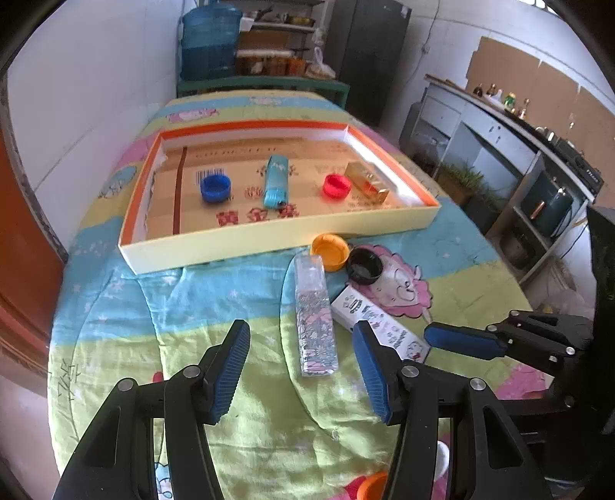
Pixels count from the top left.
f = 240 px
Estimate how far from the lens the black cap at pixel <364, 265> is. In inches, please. 7.4 inches
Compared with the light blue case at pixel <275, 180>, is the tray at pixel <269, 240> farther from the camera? nope
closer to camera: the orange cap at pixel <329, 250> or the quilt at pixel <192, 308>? the quilt
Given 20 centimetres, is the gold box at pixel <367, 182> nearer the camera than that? nope
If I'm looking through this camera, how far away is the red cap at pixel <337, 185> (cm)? 25.7 centimetres
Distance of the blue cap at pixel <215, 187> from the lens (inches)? 8.5 inches
